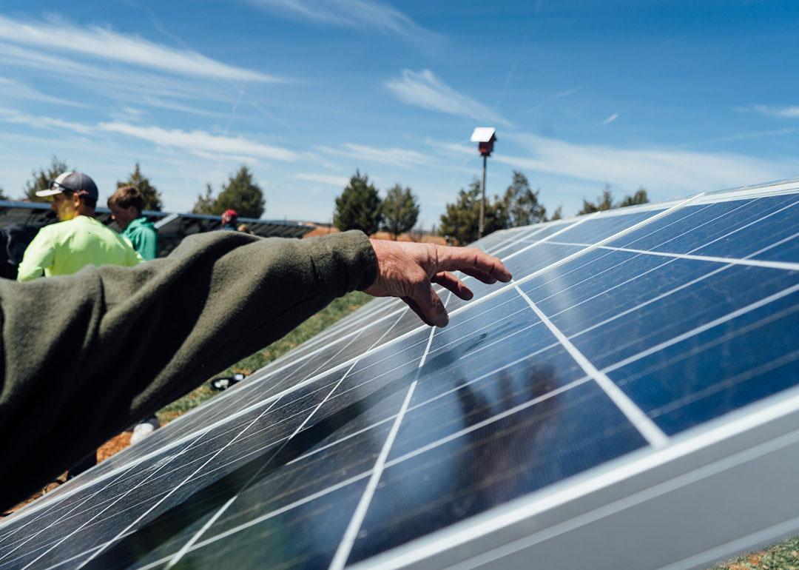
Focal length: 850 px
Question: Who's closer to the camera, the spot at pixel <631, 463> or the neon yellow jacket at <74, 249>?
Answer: The spot at pixel <631, 463>.

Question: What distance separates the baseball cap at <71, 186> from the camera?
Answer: 356.0 centimetres.

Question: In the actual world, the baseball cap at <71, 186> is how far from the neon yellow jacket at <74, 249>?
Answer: 32.3 centimetres.

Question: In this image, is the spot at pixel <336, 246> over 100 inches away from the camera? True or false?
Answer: False.

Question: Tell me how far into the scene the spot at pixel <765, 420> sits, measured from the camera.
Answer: 140.4 centimetres.

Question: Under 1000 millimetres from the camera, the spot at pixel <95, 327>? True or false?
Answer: False.

